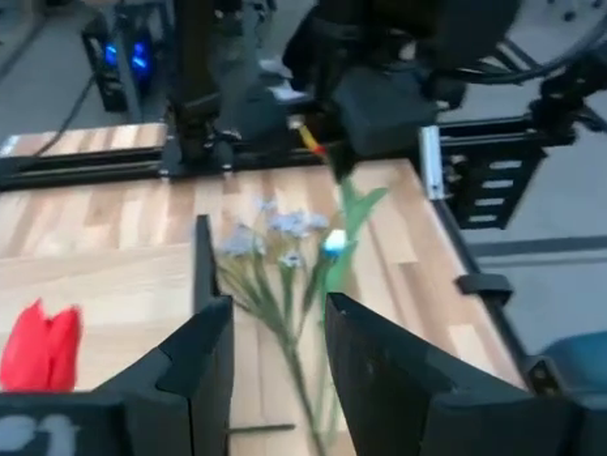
required lateral move for the red artificial tulip at (37, 370):
left
the red artificial tulip at (37, 370) along-axis offset from the fingertips (inches):
2.3
up-down alignment to the red artificial tulip at (37, 370), tool frame (inches; positive means up):
-2.5
